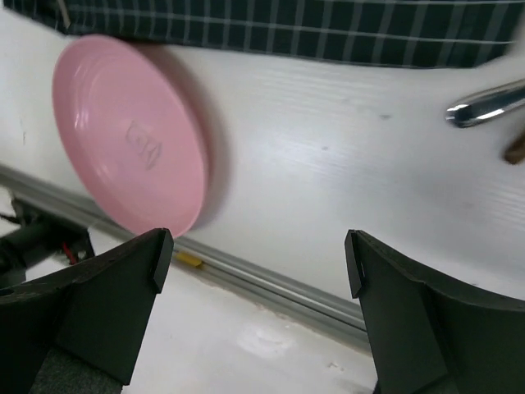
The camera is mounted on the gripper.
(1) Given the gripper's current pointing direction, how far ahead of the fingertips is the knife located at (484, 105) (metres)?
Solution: 0.069
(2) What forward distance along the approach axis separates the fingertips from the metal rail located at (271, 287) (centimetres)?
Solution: 5.8
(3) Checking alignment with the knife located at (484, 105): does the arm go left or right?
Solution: right
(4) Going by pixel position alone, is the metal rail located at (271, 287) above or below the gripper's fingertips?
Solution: below
